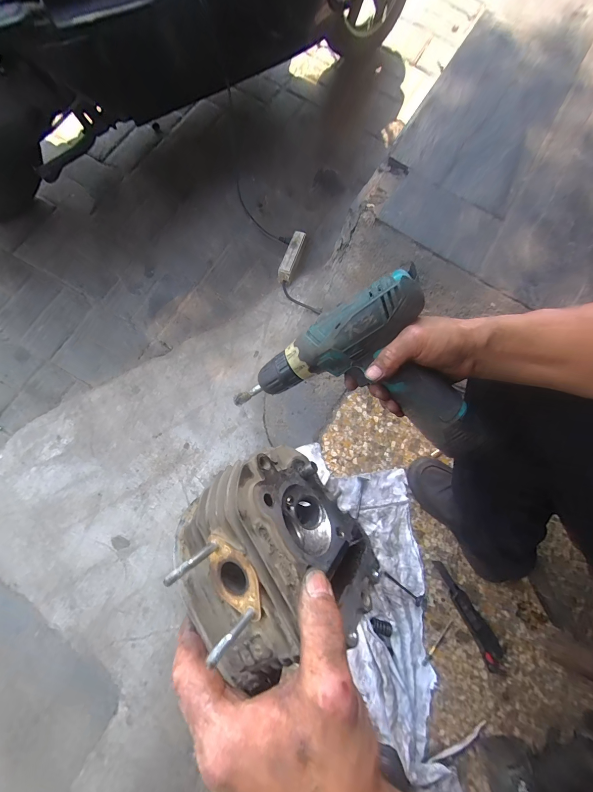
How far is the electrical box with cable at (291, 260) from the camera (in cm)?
87.6
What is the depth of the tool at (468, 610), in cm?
58.9
